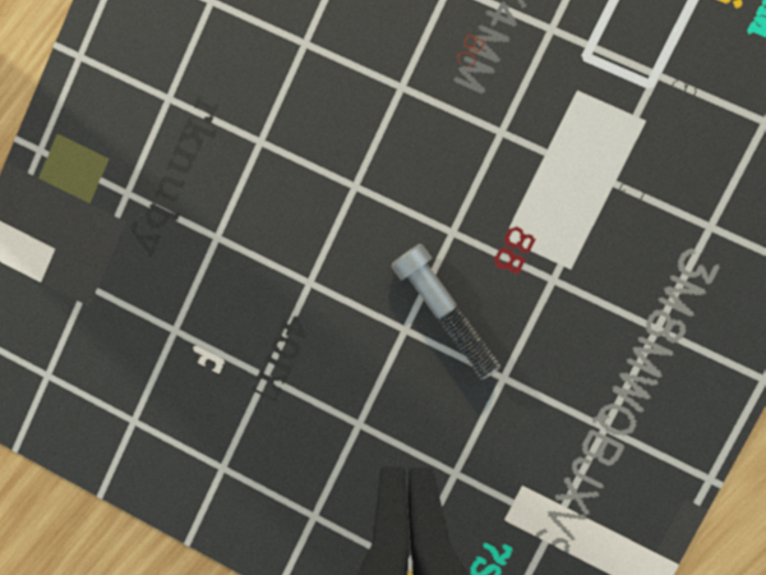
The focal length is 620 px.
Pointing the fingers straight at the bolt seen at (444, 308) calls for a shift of 0.5 inches to the right and 1.5 inches up.
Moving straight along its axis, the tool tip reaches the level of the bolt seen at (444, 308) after 1.5 inches.
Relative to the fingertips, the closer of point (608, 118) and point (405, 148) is point (405, 148).
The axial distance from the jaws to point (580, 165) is 2.3 inches.
